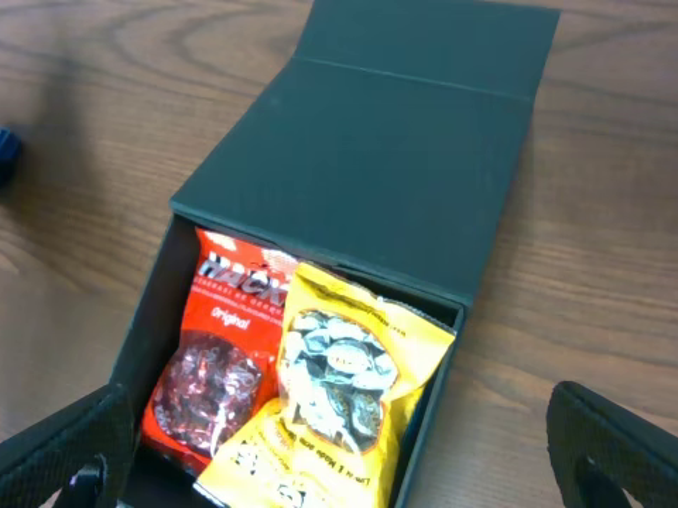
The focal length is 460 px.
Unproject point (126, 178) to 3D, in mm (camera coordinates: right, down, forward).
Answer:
(-194, -69, 414)

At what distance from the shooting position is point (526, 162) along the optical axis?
12.99 inches

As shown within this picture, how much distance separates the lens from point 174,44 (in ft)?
1.416

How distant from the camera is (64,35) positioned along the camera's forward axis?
0.471 m

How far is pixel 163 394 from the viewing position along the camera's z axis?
31.3cm

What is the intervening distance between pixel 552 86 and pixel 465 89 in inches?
2.45

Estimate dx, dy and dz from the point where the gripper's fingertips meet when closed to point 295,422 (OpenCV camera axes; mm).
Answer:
(-24, 64, 172)

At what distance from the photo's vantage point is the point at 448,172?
0.980 feet

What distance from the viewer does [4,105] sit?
1.549 ft

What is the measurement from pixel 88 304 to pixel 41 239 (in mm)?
88

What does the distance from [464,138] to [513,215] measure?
0.064m

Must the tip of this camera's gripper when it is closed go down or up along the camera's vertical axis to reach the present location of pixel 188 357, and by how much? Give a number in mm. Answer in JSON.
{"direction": "down", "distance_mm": 36}

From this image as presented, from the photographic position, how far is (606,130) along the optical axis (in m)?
0.321

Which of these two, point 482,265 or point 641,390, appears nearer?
point 482,265

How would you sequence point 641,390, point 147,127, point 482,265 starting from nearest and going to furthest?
point 482,265, point 641,390, point 147,127

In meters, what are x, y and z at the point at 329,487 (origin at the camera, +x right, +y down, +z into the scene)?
(-0.005, 0.128, 0.250)

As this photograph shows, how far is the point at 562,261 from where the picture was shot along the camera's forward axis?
0.311 metres

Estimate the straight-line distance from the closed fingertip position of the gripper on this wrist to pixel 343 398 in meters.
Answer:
0.172

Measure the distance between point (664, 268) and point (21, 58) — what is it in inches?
24.36

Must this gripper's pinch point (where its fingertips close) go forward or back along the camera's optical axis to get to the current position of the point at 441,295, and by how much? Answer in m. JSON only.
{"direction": "forward", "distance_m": 0.151}

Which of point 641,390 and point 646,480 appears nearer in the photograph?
point 646,480

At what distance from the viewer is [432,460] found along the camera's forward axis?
0.306 metres

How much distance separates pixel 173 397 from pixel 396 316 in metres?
0.165

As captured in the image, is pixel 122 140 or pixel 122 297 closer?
pixel 122 297

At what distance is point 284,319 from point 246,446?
8.0 cm

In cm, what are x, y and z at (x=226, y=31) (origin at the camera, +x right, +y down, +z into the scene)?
(-10.4, -20.6, 41.9)

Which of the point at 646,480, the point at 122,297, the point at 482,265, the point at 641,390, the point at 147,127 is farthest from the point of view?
the point at 147,127
